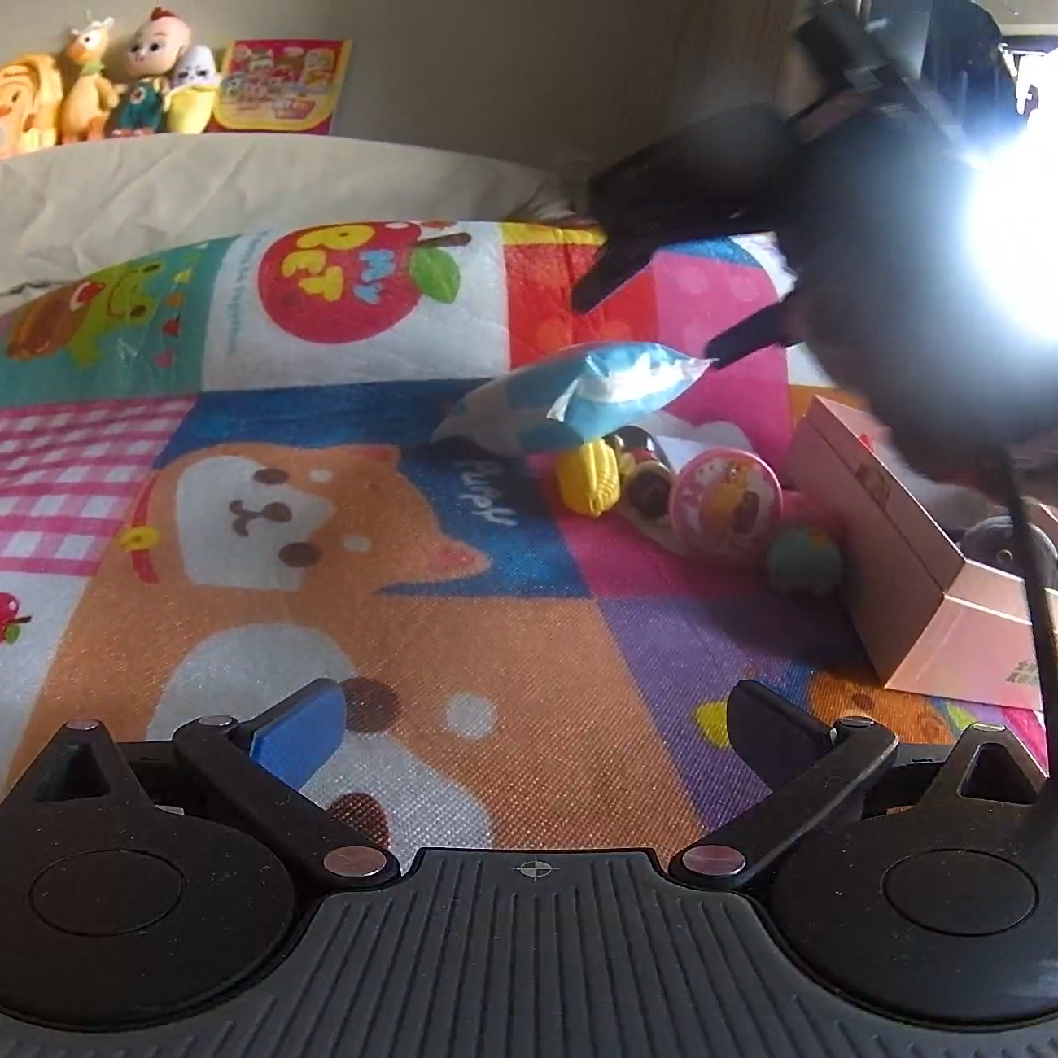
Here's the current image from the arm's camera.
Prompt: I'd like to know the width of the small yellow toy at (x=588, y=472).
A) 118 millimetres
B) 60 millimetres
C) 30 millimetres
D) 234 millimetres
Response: C

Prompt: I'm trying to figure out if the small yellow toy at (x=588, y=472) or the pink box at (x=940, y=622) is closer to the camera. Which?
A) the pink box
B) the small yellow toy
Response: A

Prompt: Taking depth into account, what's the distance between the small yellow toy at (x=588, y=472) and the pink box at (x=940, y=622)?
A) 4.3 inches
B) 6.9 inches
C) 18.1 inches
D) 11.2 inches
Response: B

